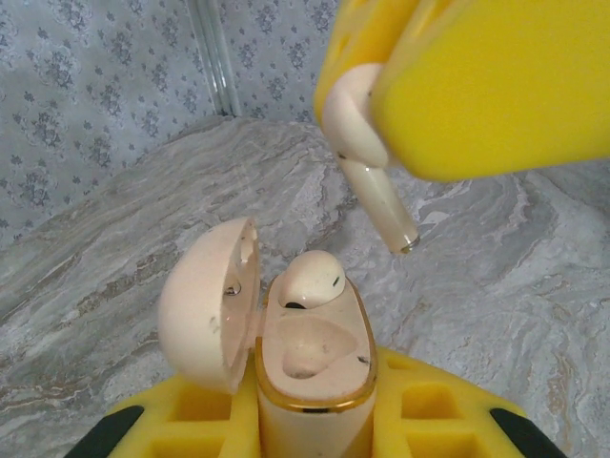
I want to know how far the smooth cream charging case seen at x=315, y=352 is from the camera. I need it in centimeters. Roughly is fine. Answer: ~7 cm
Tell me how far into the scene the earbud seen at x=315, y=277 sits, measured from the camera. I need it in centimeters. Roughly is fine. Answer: ~8 cm
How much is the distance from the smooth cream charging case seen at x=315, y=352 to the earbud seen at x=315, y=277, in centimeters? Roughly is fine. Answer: ~2 cm
